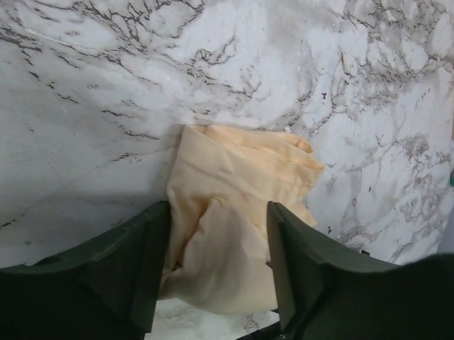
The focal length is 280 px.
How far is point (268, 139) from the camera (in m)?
0.176
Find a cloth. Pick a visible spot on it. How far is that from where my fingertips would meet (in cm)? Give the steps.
Where the fingertips would meet: at (216, 208), depth ≈ 14.9 cm
Cloth: at (229, 170), depth ≈ 15.4 cm
Ahead = object depth - fingertip depth = 15.4 - 14.9 = 0.5 cm
Right of the fingertips ≈ 0.7 cm
Down from the fingertips ≈ -2.1 cm
Total distance = √(ahead² + right² + down²) = √(0.5² + 0.7² + (-2.1)²) = 2.3 cm
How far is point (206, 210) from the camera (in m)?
0.150
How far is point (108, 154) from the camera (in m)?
0.128
